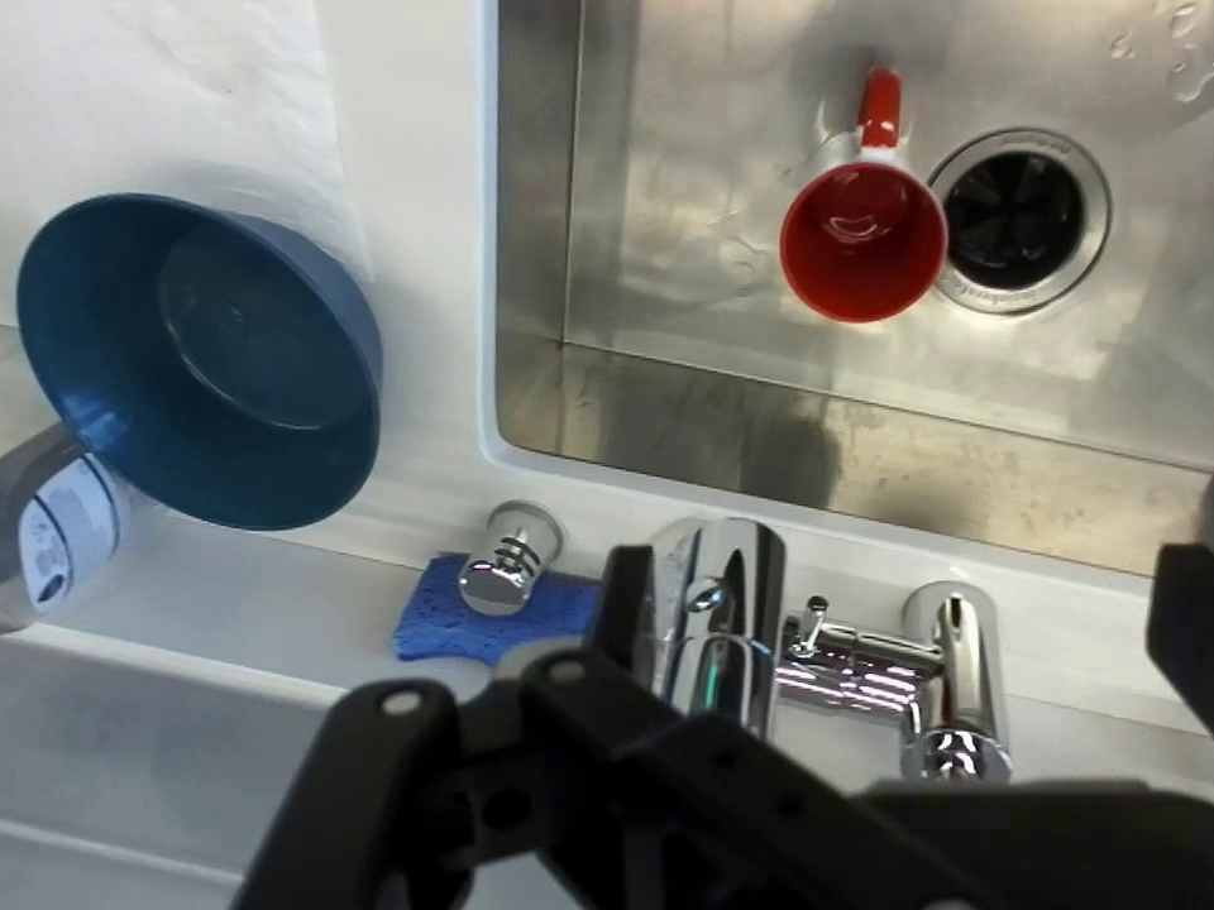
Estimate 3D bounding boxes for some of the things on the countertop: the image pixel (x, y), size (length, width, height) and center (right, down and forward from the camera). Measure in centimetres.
1. blue bowl: [226, 367]; [17.1, 16.2, 6.6]; [-18.3, -5.1, 50.0] cm

